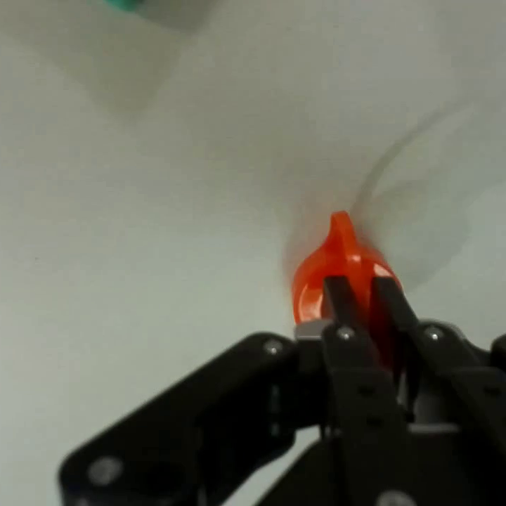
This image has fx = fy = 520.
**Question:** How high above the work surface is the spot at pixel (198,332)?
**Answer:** 0 millimeters

